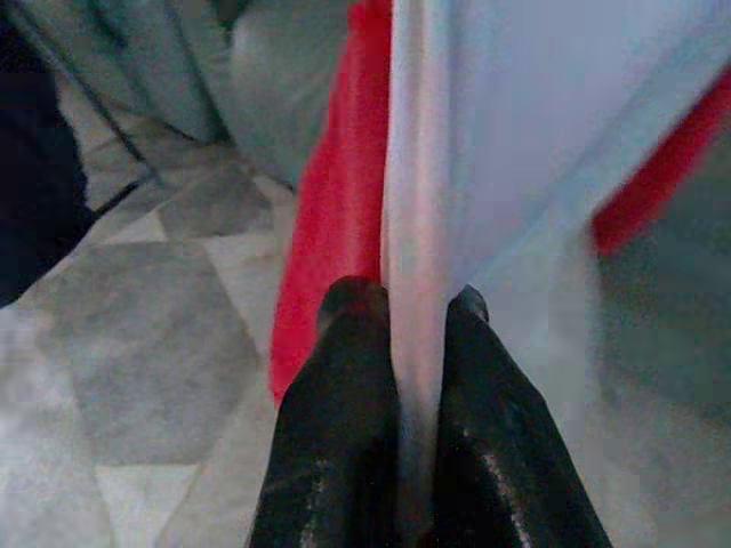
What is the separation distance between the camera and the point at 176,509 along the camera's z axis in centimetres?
60.5

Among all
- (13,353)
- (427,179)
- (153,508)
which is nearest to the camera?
(427,179)

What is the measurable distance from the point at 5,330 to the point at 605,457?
3.135 ft

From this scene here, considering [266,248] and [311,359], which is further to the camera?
[266,248]

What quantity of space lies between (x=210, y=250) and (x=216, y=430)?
0.33m

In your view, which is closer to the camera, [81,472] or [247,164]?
[81,472]

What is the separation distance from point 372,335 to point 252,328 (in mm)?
724

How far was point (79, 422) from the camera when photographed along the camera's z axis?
67.9 cm

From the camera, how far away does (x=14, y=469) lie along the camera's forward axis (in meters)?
0.65

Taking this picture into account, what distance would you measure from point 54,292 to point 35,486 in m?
0.33

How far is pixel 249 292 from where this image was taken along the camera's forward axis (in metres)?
0.79

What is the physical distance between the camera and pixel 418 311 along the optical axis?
0.06 m

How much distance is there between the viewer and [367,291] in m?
0.07

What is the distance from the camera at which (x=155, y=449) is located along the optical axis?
65.2 centimetres

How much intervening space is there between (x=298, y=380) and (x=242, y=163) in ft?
3.08

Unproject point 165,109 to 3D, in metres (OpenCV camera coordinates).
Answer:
(-0.358, -0.291, 0.813)

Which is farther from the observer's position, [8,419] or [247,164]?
[247,164]

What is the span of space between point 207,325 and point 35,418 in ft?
0.91

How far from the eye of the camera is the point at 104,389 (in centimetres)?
70.8

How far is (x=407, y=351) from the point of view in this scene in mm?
61

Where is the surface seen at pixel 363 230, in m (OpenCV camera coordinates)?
(-0.001, -0.009, 0.098)

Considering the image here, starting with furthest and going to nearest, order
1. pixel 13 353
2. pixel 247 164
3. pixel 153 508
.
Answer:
pixel 247 164 → pixel 13 353 → pixel 153 508

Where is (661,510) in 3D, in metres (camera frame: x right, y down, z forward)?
(0.366, 0.296, 0.564)
